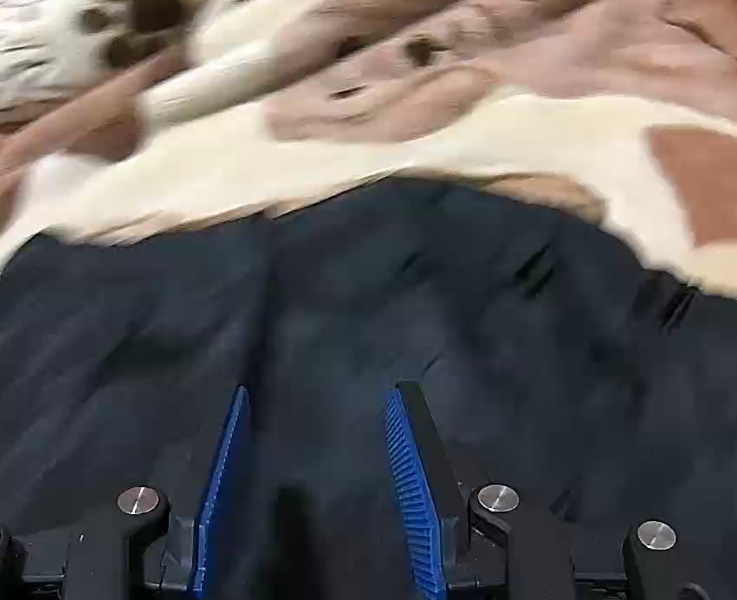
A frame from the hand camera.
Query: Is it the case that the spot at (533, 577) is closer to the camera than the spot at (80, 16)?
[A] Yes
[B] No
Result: [A]
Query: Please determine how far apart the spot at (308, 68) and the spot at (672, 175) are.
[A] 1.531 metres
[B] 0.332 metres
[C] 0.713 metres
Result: [B]
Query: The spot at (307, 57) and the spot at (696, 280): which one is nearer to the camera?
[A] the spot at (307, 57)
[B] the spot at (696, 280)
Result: [B]
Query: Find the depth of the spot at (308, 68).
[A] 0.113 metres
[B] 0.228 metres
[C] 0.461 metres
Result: [C]
